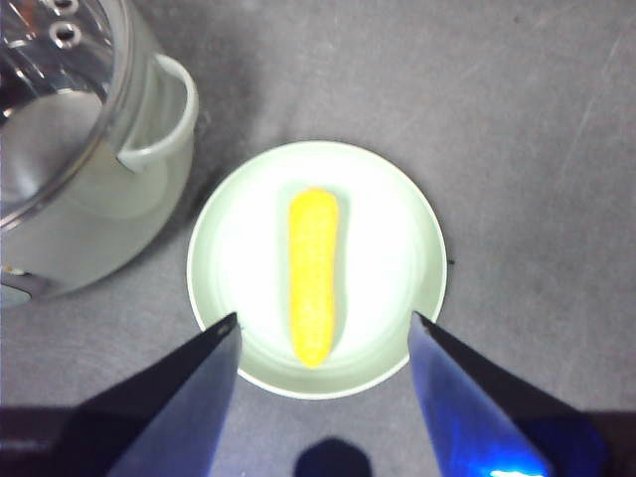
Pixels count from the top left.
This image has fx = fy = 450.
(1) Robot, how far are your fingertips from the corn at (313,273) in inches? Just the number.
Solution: 7.8
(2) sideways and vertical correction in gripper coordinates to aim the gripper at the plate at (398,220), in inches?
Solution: 2.4 to the right, then 1.9 down
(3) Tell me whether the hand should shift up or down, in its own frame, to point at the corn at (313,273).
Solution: down
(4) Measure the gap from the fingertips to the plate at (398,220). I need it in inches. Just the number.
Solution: 9.8
